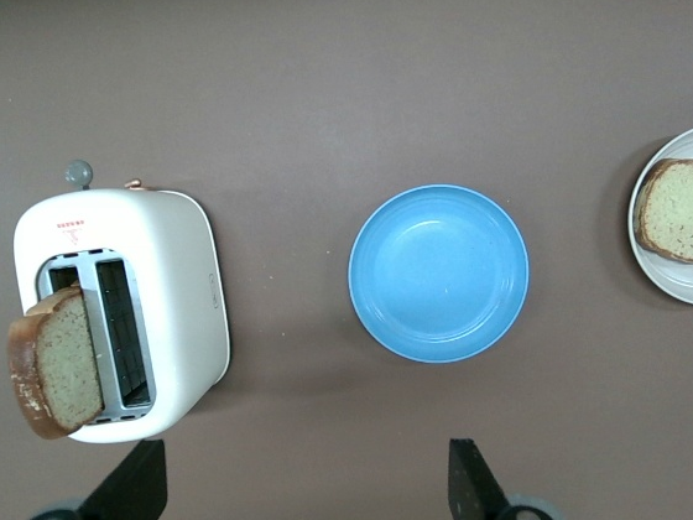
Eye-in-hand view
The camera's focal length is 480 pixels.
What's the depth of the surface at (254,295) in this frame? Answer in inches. 22.1
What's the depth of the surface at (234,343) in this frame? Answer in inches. 22.3
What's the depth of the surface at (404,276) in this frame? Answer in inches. 21.6
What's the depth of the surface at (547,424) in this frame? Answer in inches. 22.4
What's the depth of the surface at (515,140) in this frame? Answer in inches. 21.2
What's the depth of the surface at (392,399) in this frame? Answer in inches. 22.4
